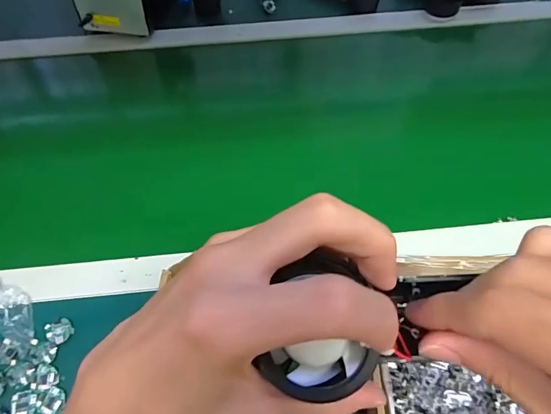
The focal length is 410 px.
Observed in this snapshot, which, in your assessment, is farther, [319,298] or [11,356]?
[11,356]

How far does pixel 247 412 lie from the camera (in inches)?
6.34

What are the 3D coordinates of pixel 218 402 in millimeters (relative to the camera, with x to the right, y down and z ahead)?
(-22, 73, 154)

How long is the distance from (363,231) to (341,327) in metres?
0.038

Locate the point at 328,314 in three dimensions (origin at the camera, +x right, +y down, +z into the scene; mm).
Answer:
(14, 29, 114)

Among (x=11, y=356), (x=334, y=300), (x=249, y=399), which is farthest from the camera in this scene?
(x=11, y=356)

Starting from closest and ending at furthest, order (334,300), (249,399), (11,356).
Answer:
(334,300), (249,399), (11,356)

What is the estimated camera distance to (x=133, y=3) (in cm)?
63.5

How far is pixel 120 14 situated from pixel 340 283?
2.306ft

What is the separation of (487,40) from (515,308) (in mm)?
879

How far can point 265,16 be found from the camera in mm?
767

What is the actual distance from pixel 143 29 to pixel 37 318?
0.494 m

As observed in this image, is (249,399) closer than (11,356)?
Yes

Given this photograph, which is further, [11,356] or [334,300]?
[11,356]

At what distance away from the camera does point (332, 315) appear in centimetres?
11.4

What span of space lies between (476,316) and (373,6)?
76.7 centimetres

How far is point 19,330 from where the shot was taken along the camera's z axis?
39.9cm

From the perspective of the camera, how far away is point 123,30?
691 millimetres

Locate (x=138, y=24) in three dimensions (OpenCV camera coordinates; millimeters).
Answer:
(-234, -309, 665)

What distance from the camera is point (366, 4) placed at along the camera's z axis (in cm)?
76.8

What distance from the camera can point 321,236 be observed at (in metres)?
0.137

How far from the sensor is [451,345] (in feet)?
0.526

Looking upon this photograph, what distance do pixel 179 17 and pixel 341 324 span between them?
768mm
